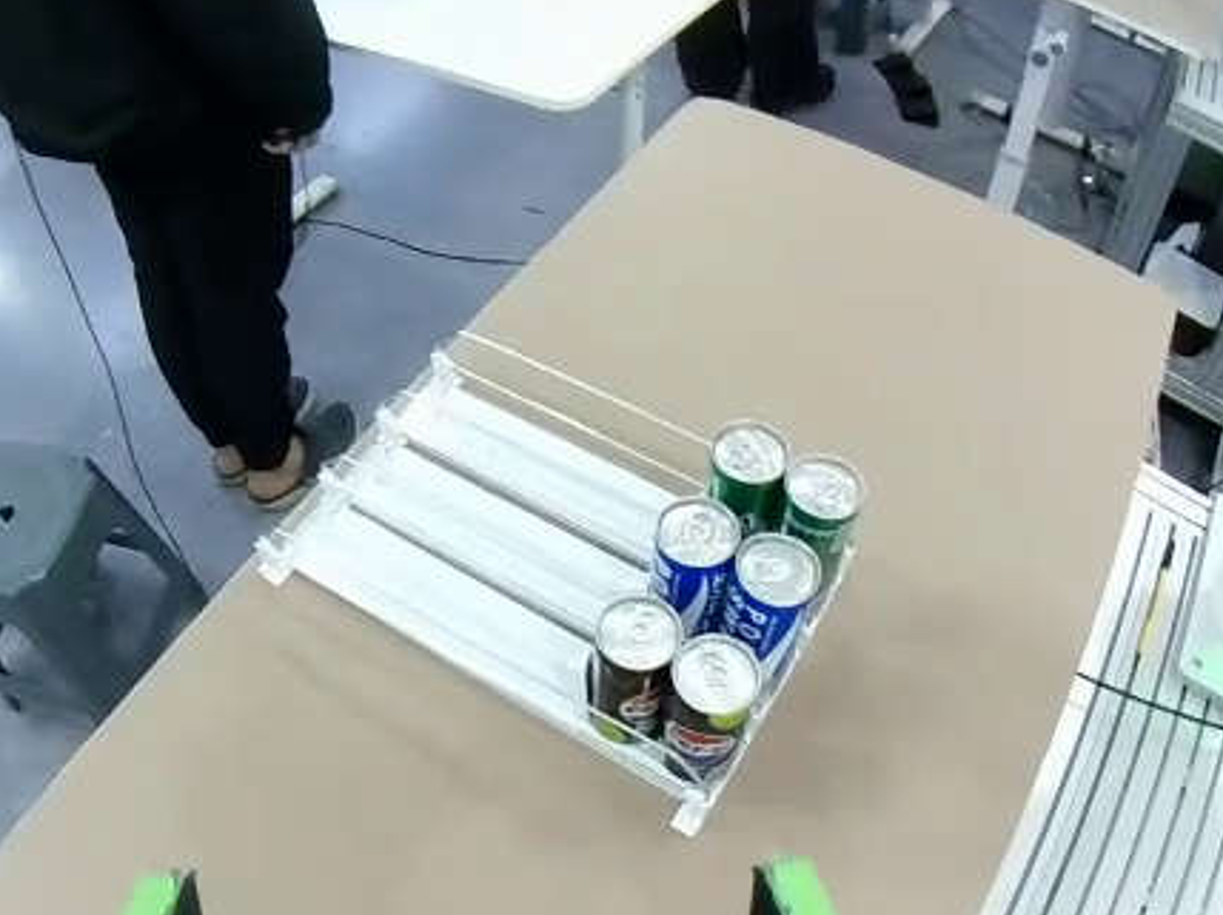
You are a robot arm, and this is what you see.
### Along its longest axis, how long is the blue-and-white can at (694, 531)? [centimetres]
7.0

